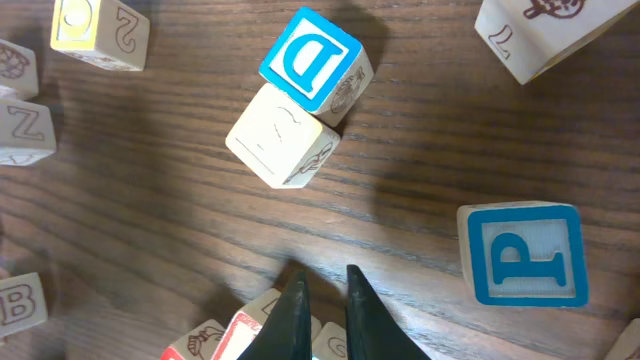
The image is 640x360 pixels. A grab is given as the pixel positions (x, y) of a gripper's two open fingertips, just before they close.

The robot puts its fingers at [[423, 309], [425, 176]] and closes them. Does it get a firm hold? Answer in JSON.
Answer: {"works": false, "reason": "slips"}

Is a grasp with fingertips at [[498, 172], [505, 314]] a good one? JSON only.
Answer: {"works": true}

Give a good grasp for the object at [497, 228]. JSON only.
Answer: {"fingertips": [[427, 244], [593, 242]]}

